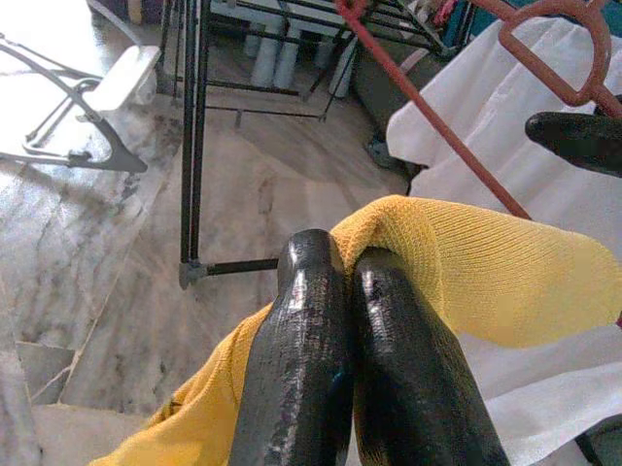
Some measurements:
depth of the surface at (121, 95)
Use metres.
0.908 m
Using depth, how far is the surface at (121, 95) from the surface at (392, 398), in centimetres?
102.4 cm
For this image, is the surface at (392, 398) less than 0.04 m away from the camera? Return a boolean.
False
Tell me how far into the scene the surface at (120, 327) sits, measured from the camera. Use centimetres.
76.7 cm
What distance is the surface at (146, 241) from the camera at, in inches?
35.6 in
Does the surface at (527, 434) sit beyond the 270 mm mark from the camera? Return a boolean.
True
